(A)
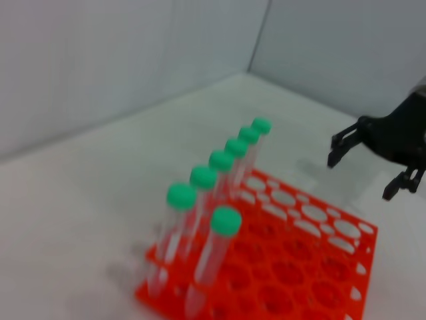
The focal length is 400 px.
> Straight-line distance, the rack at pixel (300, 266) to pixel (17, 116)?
Straight line: 33.1 centimeters.
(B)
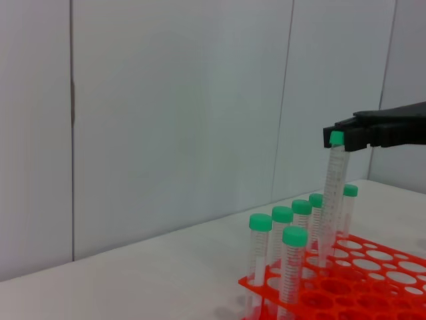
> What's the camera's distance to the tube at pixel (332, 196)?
43.0 centimeters, roughly.
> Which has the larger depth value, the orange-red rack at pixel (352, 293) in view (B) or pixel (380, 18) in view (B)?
Looks like pixel (380, 18) in view (B).
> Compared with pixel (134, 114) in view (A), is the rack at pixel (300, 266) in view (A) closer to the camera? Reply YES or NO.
YES
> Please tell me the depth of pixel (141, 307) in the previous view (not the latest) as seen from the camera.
It's about 33.9 centimeters away.
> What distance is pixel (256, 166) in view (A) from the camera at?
It's about 58.6 centimeters away.
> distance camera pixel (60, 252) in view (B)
I'd say 51.3 centimeters.
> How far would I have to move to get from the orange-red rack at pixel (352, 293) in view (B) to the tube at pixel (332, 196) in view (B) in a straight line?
About 9.9 centimeters apart.
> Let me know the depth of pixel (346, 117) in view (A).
Somewhere near 86.9 centimeters.
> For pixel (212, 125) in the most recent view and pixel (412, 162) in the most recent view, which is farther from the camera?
I'd go with pixel (412, 162) in the most recent view.
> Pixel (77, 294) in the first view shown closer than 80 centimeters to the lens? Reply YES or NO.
YES
